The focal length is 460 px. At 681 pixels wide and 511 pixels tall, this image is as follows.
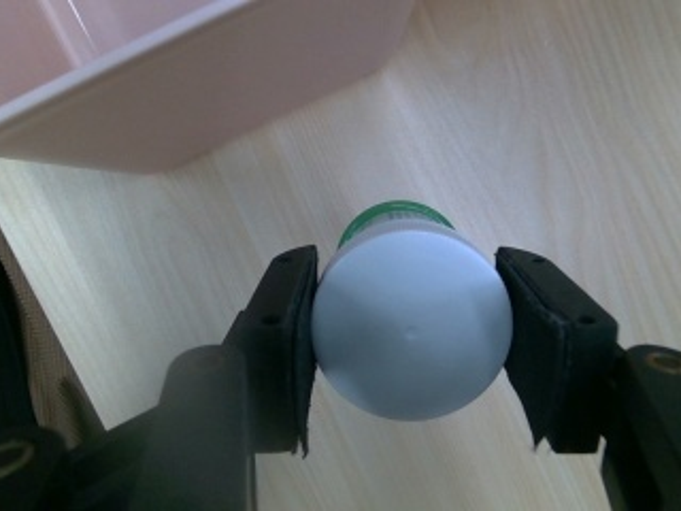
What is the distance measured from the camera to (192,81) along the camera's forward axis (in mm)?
126

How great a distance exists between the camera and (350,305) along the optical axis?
0.282 ft

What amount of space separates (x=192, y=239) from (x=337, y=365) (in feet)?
0.530

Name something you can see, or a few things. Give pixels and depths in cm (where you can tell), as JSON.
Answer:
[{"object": "white cap", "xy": [411, 324], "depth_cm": 8.5}, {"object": "green band", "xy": [394, 213]}]

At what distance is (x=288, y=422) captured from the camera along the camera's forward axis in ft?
0.250

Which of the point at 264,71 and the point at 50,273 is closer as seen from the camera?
the point at 264,71

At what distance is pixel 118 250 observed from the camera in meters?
0.232

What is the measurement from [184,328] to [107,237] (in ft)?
0.191

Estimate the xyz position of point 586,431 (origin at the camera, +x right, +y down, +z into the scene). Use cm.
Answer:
(4.0, 2.8, 7.2)

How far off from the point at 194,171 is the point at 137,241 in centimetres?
4.5

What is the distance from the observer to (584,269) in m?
0.225

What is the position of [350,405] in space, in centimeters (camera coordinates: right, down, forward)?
(0.5, 7.7, 23.7)

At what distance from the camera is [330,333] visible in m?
0.088

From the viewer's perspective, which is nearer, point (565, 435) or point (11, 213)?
point (565, 435)

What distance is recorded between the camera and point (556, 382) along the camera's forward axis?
0.233 ft

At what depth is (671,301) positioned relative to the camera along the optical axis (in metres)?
0.225

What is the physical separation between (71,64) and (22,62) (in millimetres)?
34

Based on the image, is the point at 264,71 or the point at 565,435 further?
the point at 264,71
